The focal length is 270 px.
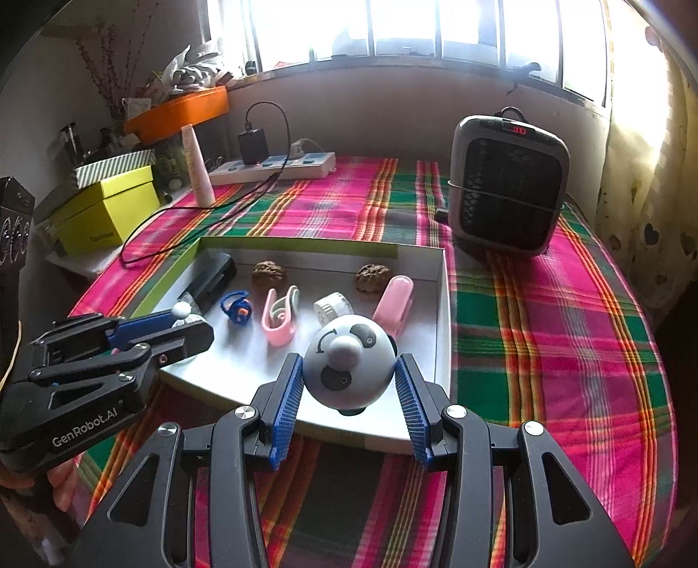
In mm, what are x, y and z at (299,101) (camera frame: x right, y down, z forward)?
(-109, -436, 493)

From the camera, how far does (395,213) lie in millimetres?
301

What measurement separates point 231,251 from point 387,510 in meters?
0.26

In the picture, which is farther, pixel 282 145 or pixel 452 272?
pixel 282 145

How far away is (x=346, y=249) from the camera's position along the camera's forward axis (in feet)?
0.73

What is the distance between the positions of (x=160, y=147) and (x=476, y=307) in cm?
70.0

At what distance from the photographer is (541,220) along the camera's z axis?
0.20 m

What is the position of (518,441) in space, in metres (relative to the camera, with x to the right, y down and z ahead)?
(0.053, 0.046, 0.061)

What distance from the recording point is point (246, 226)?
0.32m

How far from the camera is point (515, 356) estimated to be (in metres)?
0.16

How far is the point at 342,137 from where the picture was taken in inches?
20.83

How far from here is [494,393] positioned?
0.15 meters

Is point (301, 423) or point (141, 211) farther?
point (141, 211)

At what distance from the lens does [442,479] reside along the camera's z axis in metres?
0.12

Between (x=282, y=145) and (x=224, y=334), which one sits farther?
(x=282, y=145)

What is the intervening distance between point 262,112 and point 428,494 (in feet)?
2.39

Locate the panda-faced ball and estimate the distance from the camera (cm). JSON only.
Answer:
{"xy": [349, 362], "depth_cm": 10.8}
